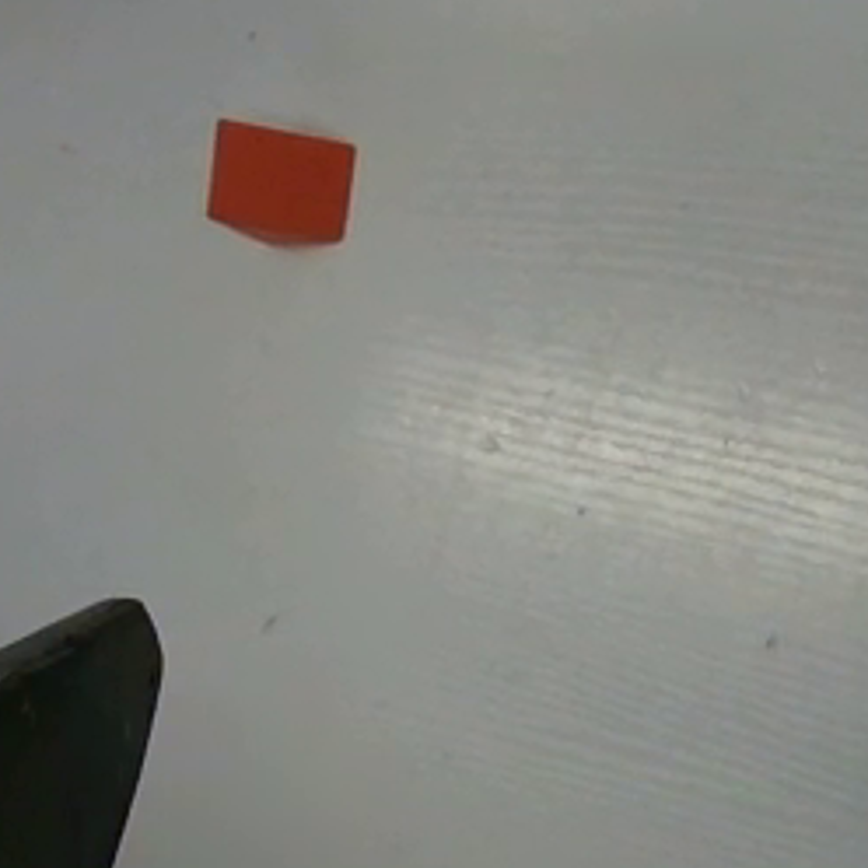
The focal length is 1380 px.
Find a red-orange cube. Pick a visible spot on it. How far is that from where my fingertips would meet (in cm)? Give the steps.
Where the fingertips would meet: pixel (541, 640), depth ~ 14.9 cm
Red-orange cube: pixel (278, 190), depth ~ 38.4 cm
Ahead = object depth - fingertip depth = 38.4 - 14.9 = 23.5 cm
Right of the fingertips ~ -8.3 cm
Down from the fingertips ~ -9.5 cm
Total distance = sqrt(ahead**2 + right**2 + down**2) = sqrt(23.5**2 + (-8.3)**2 + (-9.5)**2) = 26.7 cm
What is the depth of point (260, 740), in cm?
38.1
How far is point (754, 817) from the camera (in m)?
0.321
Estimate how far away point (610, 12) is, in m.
0.365
